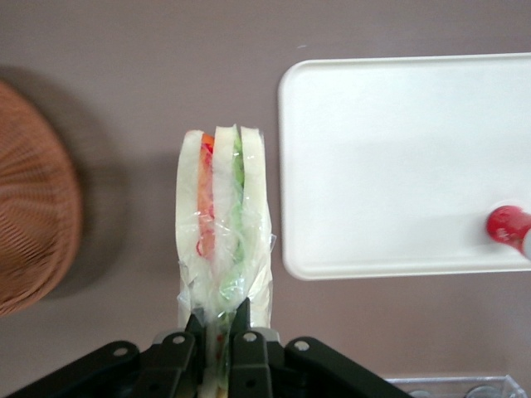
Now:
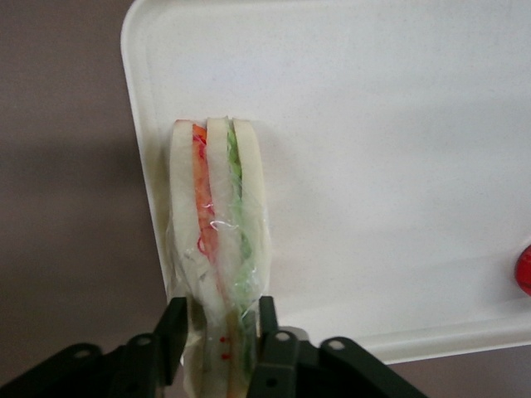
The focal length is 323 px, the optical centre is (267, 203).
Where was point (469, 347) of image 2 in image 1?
[454, 272]
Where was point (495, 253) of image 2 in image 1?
[472, 213]
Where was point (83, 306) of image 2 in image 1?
hidden
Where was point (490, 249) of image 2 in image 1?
[469, 210]
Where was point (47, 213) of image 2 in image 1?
hidden
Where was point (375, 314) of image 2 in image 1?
[397, 245]
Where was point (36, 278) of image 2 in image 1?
hidden
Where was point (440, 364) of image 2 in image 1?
[436, 283]
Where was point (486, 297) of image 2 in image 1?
[466, 241]
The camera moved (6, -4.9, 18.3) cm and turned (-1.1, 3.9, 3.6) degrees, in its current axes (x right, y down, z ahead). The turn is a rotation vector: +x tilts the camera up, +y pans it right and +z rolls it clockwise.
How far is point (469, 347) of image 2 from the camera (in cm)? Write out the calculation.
Match in image 1: (454, 272)
Lens distortion: small
With the camera's turn undone = (454, 272) rotated by (1.1, -3.9, -3.6) degrees = (429, 252)
Disparity in y = 252 - 347 = -95 px
Pixels from centre = 252 - 203 = 49 px
Depth = (focal length * move down - pixels from centre * move ahead) / disparity = (323 * (-4.9) - 49 * 18.3) / (-95) = (-1582.7 - 896.7) / (-95) = -2479.4 / (-95) = 26.1 cm
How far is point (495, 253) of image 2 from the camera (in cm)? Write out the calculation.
Match in image 1: (472, 213)
Lens distortion: small
With the camera's turn undone = (472, 213) rotated by (1.1, -3.9, -3.6) degrees = (442, 195)
Disparity in y = 195 - 253 = -58 px
Pixels from centre = 195 - 203 = -8 px
Depth = (focal length * move down - pixels from centre * move ahead) / disparity = (323 * (-4.9) - (-8) * 18.3) / (-58) = (-1582.7 - (-146.4)) / (-58) = -1436.3 / (-58) = 24.8 cm
